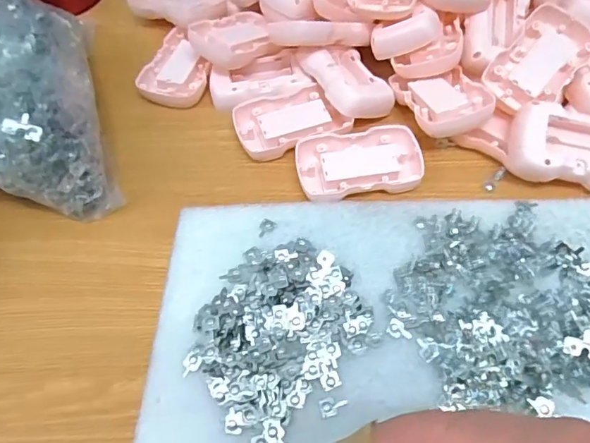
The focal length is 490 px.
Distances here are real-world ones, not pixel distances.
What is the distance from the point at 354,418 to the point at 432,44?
0.28 meters

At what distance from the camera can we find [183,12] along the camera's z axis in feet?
1.44

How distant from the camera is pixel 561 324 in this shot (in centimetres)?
27.5

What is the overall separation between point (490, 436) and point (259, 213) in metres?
0.21

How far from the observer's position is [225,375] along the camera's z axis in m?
0.27

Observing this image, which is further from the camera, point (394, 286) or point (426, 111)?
point (426, 111)

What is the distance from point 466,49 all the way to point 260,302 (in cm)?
25.1

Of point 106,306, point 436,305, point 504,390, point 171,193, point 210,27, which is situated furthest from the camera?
point 210,27

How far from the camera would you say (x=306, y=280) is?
0.30 metres

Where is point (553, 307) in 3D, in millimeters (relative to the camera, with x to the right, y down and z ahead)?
(153, 51, 286)

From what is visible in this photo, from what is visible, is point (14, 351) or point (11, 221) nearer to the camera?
point (14, 351)

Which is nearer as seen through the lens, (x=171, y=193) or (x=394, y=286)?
(x=394, y=286)

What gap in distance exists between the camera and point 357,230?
0.33 meters

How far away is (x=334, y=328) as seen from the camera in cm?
28.7

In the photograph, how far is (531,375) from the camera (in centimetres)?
26.0

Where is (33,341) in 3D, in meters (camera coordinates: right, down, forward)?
(-0.160, 0.073, 0.311)

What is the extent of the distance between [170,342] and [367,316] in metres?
0.12

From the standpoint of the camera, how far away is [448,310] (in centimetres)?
28.8

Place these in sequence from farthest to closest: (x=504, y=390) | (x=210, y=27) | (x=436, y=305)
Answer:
(x=210, y=27)
(x=436, y=305)
(x=504, y=390)

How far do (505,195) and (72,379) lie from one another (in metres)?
0.31

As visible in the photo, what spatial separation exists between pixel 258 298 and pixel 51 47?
0.784 feet

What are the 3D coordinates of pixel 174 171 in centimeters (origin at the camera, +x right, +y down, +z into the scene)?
(-8.8, -3.7, 36.5)

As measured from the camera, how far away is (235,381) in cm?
27.1
